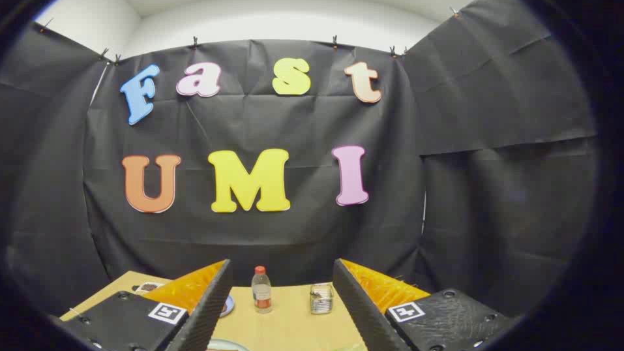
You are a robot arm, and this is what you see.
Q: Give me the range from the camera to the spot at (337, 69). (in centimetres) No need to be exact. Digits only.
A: 99
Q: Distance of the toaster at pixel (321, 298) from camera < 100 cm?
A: yes
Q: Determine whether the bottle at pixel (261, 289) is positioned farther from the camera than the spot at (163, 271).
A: no
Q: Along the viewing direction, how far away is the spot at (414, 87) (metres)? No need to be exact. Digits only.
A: 0.98
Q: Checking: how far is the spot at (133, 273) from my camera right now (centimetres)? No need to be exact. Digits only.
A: 60
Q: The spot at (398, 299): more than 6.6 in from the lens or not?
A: no
